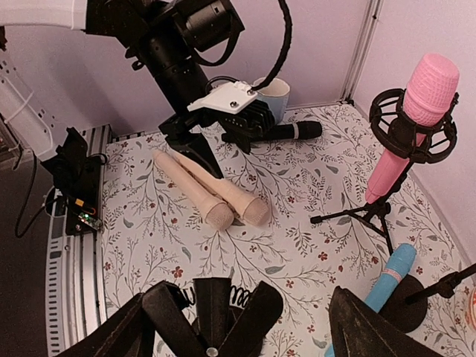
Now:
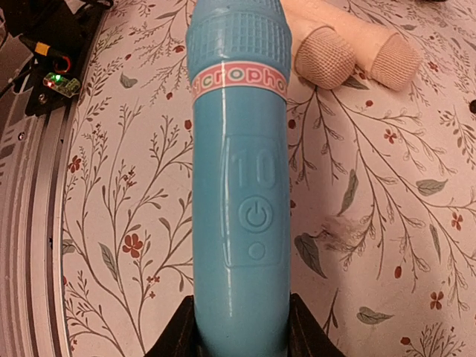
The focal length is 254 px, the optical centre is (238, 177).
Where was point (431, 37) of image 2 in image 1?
[297, 175]
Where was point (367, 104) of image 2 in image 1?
[243, 233]
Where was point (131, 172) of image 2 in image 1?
[138, 271]
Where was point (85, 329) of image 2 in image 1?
hidden
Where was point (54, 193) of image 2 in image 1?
[96, 280]
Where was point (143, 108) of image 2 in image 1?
[139, 240]
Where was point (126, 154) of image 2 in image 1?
[134, 262]
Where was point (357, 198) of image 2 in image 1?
[234, 278]
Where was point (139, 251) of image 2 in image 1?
hidden
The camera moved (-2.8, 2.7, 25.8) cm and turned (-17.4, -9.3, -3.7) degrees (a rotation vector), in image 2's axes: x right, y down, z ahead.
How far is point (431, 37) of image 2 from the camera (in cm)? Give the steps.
Same point in image 1: (297, 175)
Lens distortion: too large to triangulate
Depth by eye ≈ 21.7 cm
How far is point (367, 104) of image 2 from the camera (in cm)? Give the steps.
Same point in image 1: (243, 233)
Lens distortion: too large to triangulate
Depth by eye ≈ 18.4 cm
